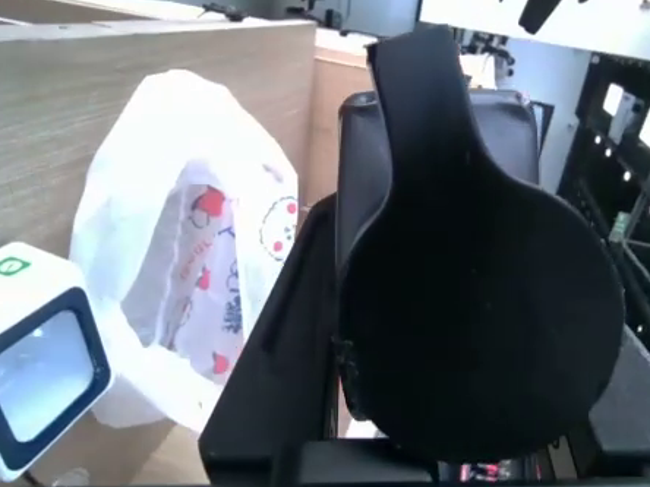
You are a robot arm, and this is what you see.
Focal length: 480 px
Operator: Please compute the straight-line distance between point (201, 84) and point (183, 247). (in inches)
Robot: 7.8 in
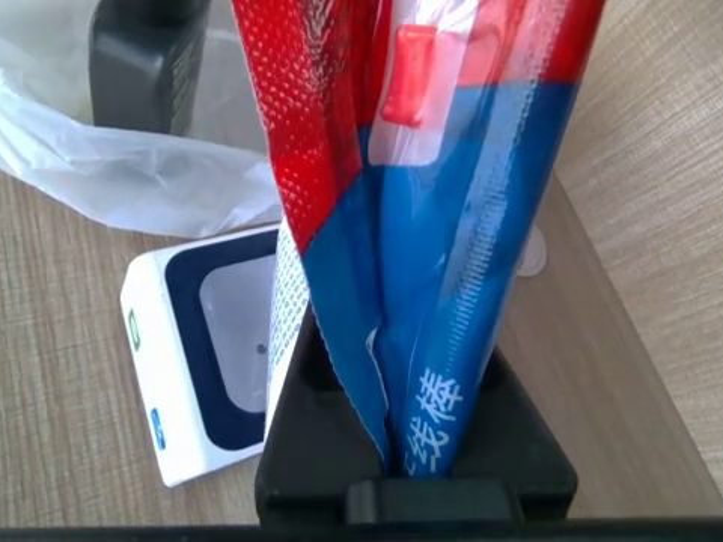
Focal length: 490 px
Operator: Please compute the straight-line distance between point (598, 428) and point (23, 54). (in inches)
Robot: 15.6 in
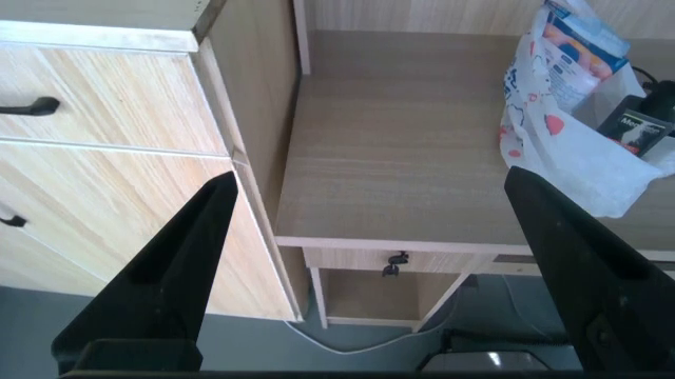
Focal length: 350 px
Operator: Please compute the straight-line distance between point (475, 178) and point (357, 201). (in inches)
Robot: 6.8 in
